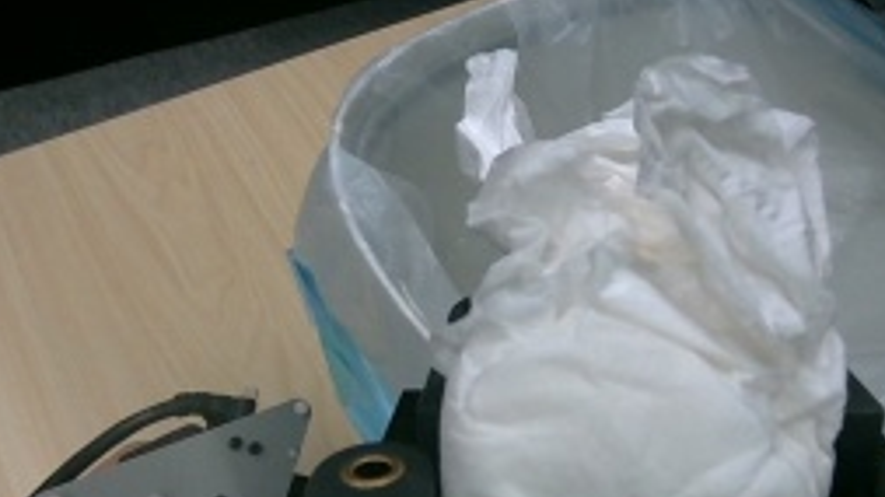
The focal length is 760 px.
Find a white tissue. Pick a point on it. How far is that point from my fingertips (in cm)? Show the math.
Where the fingertips would meet: at (611, 341), depth ≈ 11.2 cm
White tissue: at (641, 362), depth ≈ 7.6 cm
Forward = object depth − fingertip depth = 7.6 − 11.2 = -3.6 cm
Right of the fingertips ≈ 0.0 cm
Down from the fingertips ≈ 0.0 cm
Straight-line distance = √(forward² + right² + down²) = √((-3.6)² + 0.0² + 0.0²) = 3.6 cm
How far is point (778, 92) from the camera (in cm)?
29.9
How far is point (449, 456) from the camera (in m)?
0.075
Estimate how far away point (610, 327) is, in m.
0.079
